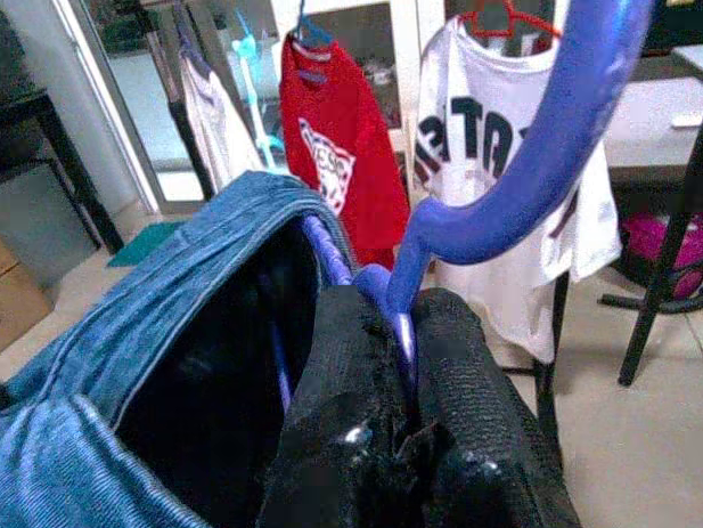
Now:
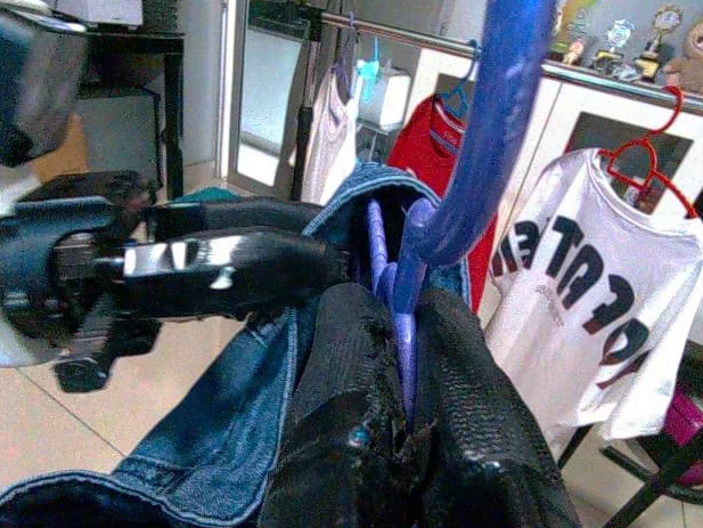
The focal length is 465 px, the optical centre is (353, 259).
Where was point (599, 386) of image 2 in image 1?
[552, 237]
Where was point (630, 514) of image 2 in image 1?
[639, 344]
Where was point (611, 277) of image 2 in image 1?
[521, 132]
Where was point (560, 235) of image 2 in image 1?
[461, 116]
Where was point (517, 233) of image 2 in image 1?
[424, 132]
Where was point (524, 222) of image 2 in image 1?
[426, 120]
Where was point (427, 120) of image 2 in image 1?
[292, 62]
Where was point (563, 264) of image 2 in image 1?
[477, 141]
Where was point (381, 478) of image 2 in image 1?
on the gripper
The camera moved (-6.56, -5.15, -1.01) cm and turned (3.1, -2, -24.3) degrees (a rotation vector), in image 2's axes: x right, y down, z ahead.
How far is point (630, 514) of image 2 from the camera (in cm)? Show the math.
In image 1: (639, 344)
Lens distortion: small
Corrected for the turn = (639, 344) rotated by (-3.1, 2, 24.3) degrees = (598, 490)
Disparity in x = 598 − 630 = -32 px
Pixels from centre = 598 − 353 = 245 px
Depth = (focal length × move right − pixels from centre × move ahead) ÷ disparity = (465 × (-6.56) − 245 × (-1.01)) ÷ (-32) = (-3050.4 − (-247.45)) ÷ (-32) = -2802.95 ÷ (-32) = 87.6 cm
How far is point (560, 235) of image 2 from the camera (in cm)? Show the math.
In image 1: (461, 116)
Lens distortion: small
Corrected for the turn = (461, 116) rotated by (-3.1, 2, 24.3) degrees = (521, 201)
Disparity in x = 521 − 560 = -39 px
Pixels from centre = 521 − 353 = 168 px
Depth = (focal length × move right − pixels from centre × move ahead) ÷ disparity = (465 × (-6.56) − 168 × (-1.01)) ÷ (-39) = (-3050.4 − (-169.68)) ÷ (-39) = -2880.72 ÷ (-39) = 73.9 cm
